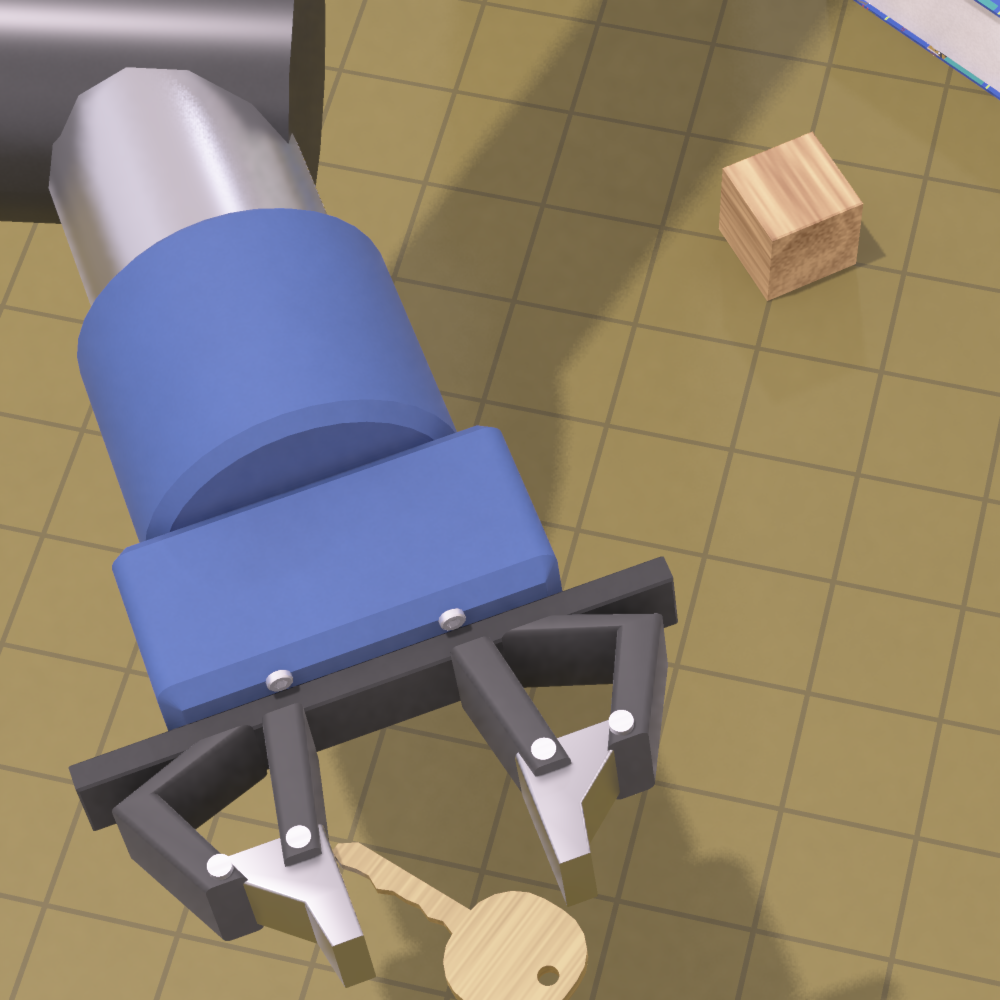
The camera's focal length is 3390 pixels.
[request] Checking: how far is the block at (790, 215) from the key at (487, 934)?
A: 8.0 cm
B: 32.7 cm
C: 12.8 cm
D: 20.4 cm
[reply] B
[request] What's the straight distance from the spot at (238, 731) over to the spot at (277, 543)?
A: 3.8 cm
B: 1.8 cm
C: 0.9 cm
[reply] A
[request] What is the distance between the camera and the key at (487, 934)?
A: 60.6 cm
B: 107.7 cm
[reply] A
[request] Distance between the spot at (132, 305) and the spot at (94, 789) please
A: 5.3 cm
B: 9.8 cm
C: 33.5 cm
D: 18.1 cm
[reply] B
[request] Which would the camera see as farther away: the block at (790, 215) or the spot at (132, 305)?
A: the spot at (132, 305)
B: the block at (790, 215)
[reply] B
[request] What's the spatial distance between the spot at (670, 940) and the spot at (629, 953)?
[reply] 1.0 cm
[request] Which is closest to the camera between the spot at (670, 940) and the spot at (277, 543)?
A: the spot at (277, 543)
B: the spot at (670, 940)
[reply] A
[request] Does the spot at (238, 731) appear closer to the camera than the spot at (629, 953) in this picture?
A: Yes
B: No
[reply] A
